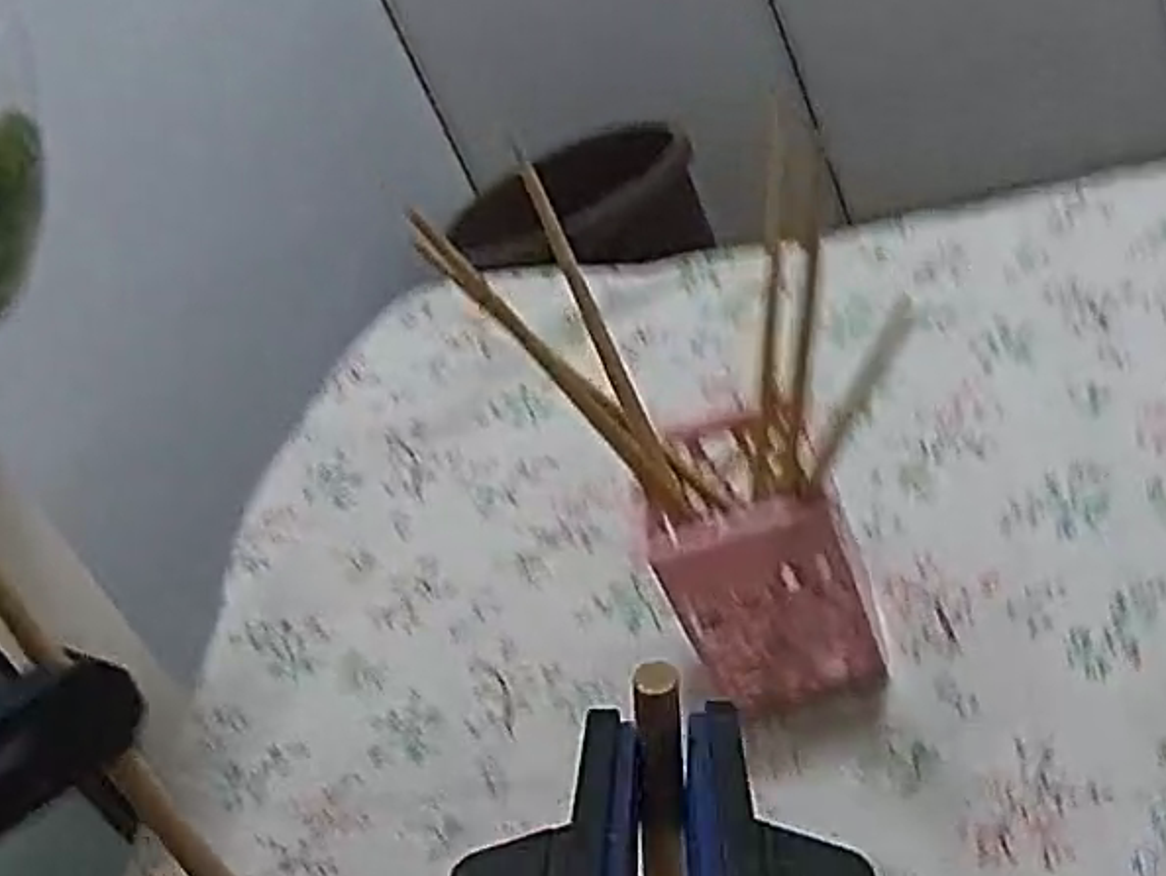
> How wide is the pink lattice holder, so I know how far to open the claw?
71 mm
